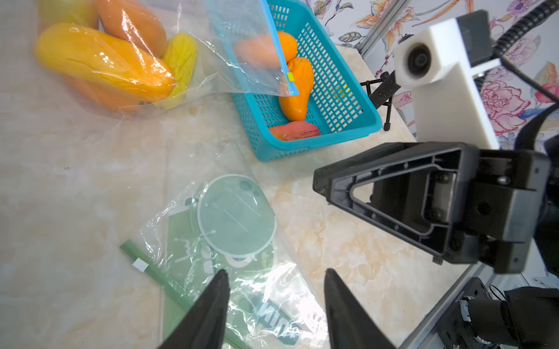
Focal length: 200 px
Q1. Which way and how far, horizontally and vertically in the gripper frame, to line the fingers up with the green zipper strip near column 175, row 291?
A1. 11.7 cm left, then 13.2 cm down.

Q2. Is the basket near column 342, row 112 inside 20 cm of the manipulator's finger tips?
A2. No.

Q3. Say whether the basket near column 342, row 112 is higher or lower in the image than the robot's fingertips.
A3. Higher.

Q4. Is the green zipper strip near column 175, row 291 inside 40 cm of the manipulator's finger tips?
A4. Yes.

